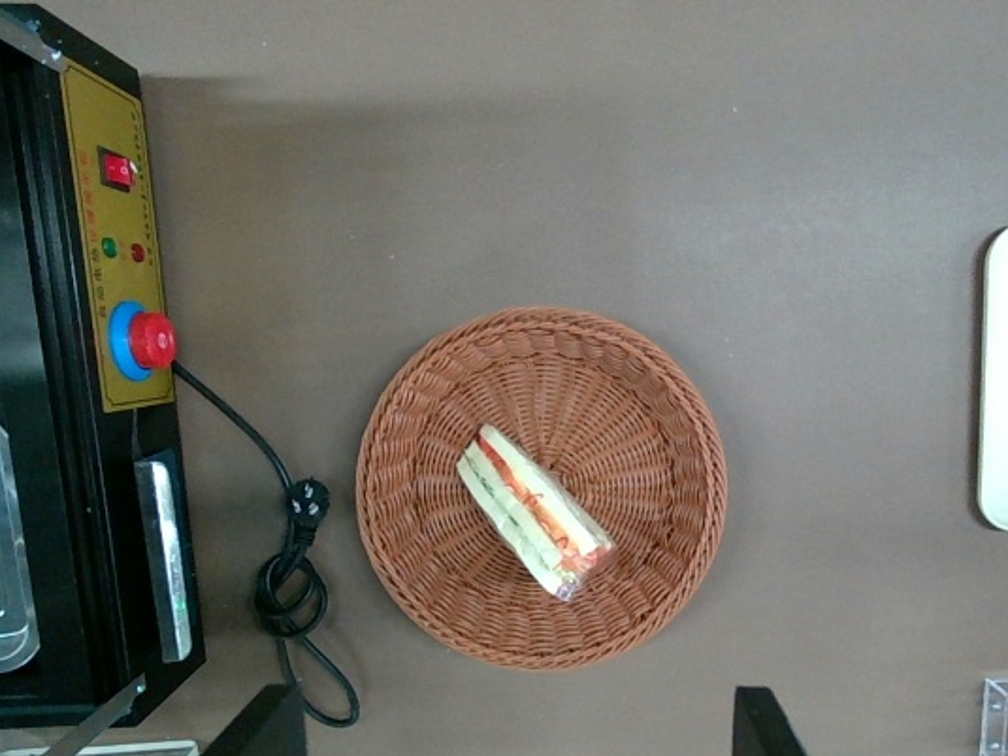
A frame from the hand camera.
- I'd like to know the width of the basket. [inches] A rough figure will do. Answer in JSON.
- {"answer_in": 11}
- The sandwich at pixel (536, 513) to the basket at pixel (424, 585), how far? [inches] A rough figure will do. Answer in JSON.
- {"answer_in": 5}
